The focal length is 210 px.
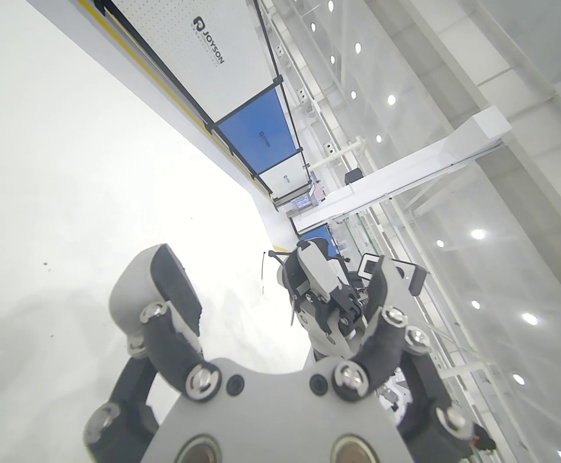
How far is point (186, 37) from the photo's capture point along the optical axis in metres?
1.387

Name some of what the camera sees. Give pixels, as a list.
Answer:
- spare tie [262, 267]

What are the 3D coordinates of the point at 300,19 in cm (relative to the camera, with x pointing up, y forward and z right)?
(540.6, 464.5, 61.0)

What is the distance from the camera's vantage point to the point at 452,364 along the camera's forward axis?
4.059m

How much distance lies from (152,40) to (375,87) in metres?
3.737

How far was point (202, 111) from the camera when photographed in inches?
74.88

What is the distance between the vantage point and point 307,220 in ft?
10.838

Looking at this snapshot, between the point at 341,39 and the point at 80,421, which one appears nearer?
the point at 80,421

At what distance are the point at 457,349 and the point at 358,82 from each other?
5722 mm

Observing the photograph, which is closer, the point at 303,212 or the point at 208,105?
the point at 208,105

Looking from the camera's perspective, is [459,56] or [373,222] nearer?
[459,56]

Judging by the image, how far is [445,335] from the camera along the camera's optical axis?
159.86 inches

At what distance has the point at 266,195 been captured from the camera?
126.84 inches

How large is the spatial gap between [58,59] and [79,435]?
35.9 centimetres

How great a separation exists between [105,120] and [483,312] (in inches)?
193.21

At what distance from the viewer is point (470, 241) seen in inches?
118.36

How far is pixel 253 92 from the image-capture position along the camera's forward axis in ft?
6.096

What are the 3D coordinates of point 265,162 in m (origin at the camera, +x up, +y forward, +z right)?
(1.101, 2.716, -0.125)
